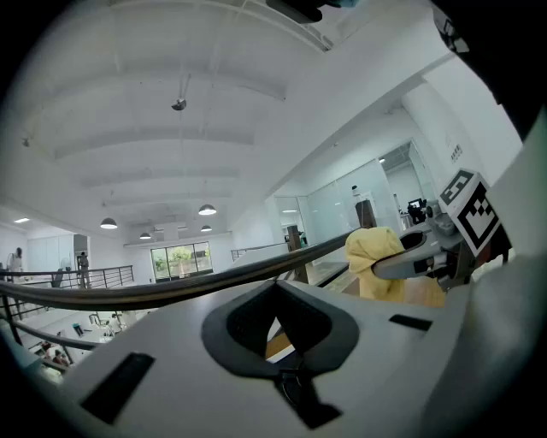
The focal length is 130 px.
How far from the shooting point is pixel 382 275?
0.15 m

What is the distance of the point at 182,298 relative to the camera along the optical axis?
1.054 ft

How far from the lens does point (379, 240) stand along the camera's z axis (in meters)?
0.17

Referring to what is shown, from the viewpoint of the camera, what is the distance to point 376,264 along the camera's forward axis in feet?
0.52

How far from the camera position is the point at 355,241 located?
0.594 feet

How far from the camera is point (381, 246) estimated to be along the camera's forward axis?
0.16 metres

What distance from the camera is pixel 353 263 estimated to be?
18.2 centimetres
